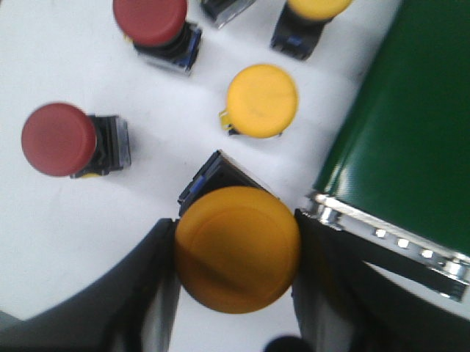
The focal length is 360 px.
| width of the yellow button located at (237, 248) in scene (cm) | 3.6 |
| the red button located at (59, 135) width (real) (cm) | 3.8 |
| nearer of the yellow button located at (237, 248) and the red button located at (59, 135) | yellow button |
